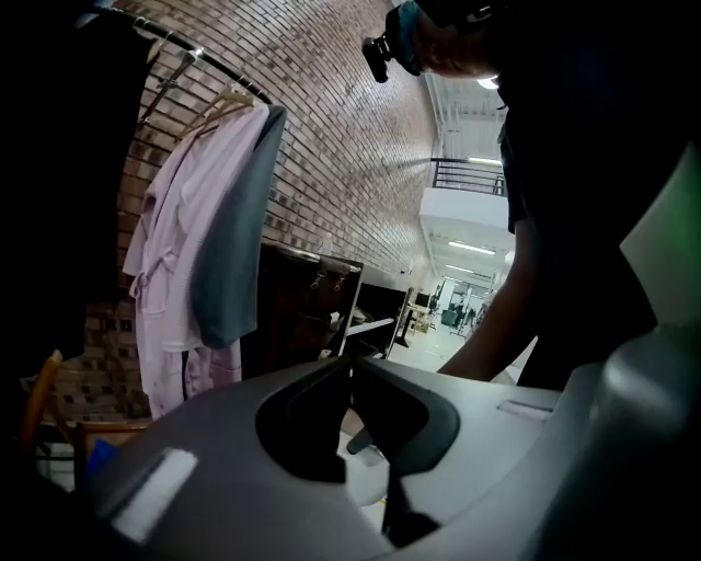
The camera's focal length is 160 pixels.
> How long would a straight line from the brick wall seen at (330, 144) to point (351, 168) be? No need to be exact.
0.3 m
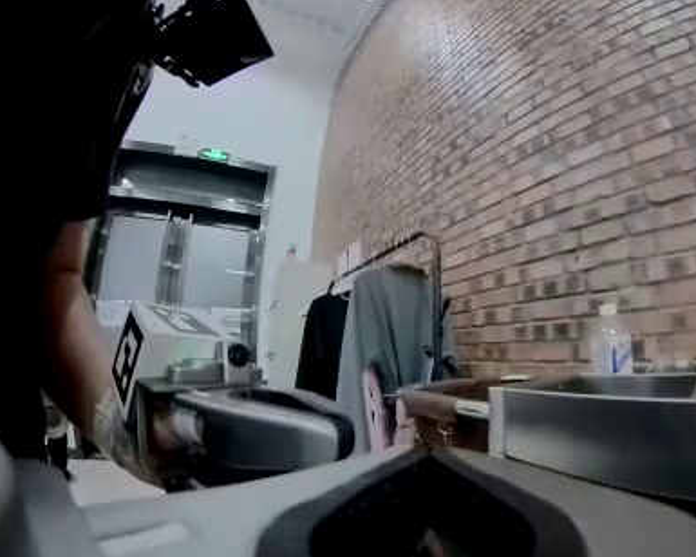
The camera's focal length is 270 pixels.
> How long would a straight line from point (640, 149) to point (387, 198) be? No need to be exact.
1.4 m
